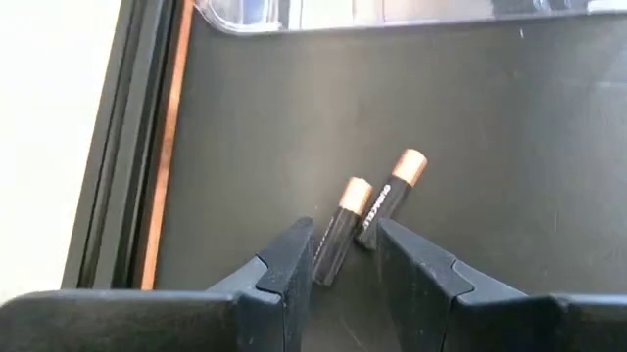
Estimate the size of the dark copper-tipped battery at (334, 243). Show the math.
Physical size ≈ 4.7 cm
Edges: (318, 281), (363, 180)
Size in the image = sqrt((363 - 318)^2 + (281 - 180)^2) = 111 px
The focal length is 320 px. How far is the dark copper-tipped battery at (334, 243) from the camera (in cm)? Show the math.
Depth = focal length * physical size / size in the image = 320 * 4.7 / 111 = 13.5 cm
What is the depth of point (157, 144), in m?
0.146
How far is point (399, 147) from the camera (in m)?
0.146
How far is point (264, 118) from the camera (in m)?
0.153
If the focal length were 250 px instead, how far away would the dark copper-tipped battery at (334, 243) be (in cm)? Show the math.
Depth = focal length * physical size / size in the image = 250 * 4.7 / 111 = 10.6 cm
